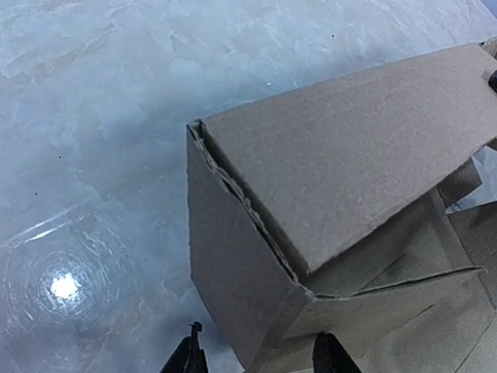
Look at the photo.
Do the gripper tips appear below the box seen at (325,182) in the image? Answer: Yes.
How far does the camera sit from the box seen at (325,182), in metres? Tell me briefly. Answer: 0.092 m from the camera.
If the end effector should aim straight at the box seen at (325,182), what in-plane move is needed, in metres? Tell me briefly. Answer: Approximately 0.017 m right and 0.044 m up.
